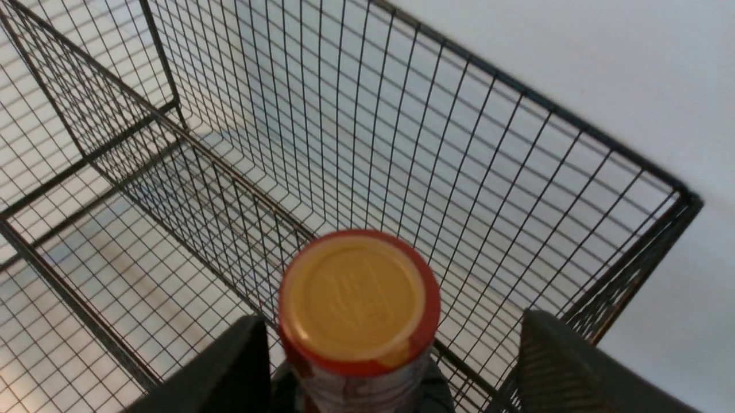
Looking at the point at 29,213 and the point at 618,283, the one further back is the point at 29,213.
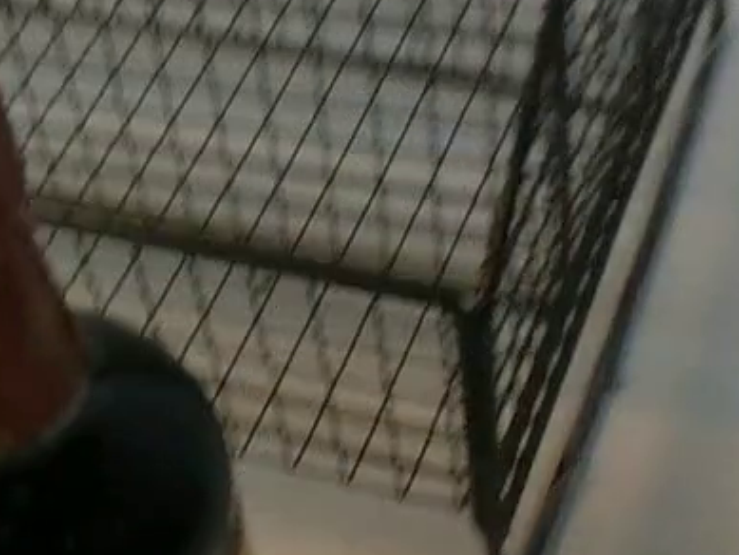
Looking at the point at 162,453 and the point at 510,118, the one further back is the point at 510,118.
